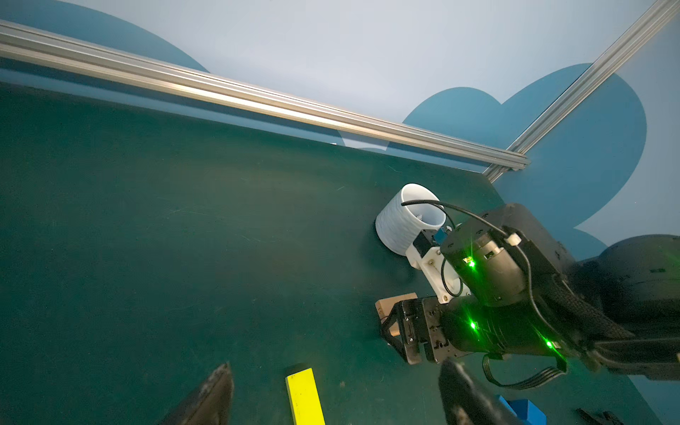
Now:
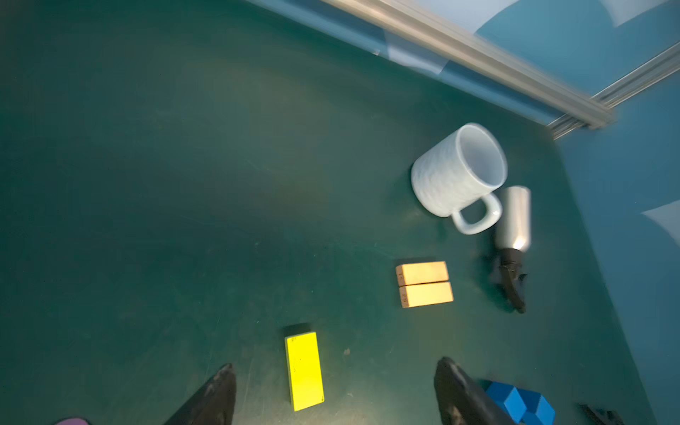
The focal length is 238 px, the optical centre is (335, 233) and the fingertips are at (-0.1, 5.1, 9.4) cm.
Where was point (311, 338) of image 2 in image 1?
[308, 373]
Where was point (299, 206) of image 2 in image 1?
[286, 265]
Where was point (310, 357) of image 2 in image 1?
[309, 391]
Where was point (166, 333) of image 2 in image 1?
[183, 386]
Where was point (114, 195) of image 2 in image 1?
[137, 278]
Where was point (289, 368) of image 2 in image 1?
[292, 404]
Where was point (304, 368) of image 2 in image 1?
[305, 402]
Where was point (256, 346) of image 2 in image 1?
[261, 389]
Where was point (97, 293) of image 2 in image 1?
[124, 359]
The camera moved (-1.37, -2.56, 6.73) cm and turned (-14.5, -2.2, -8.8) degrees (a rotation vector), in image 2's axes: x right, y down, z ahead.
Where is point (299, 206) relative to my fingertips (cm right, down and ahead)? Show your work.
In image 1: (286, 265)
Lens distortion: small
Without the rotation = (286, 265) rotated by (14.5, 2.2, 8.8) degrees = (296, 197)
Disparity in y = 197 - 206 = -9 px, too small to triangulate
Depth ~ 28.8 cm
Right of the camera ~ -4.4 cm
Down from the camera ~ -3.1 cm
From the fingertips = (right, down, depth) - fingertips = (-4.4, -3.1, 28.8) - (-0.1, 5.1, 9.4) = (-4.3, -8.2, 19.4) cm
Between the fingers? no
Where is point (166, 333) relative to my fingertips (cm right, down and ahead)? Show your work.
In image 1: (183, 386)
Lens distortion: small, but non-square pixels can throw off triangulation
Depth ~ 20.7 cm
Right of the camera ~ -14.7 cm
Down from the camera ~ 8.0 cm
From the fingertips = (right, down, depth) - fingertips = (-14.7, 8.0, 20.7) - (-0.1, 5.1, 9.4) = (-14.6, 2.9, 11.3) cm
Between the fingers? no
